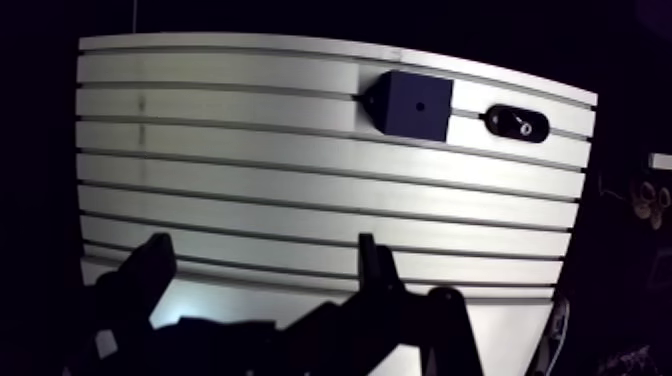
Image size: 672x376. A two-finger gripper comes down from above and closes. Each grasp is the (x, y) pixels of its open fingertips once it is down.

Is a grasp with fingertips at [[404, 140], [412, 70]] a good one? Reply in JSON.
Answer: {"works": true}

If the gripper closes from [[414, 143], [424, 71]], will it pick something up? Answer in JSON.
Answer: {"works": true}

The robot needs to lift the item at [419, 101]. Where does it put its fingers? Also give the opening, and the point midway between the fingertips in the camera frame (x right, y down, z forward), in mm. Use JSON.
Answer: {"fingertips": [[400, 141], [409, 68]], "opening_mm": 90, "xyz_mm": [88, -113, 447]}

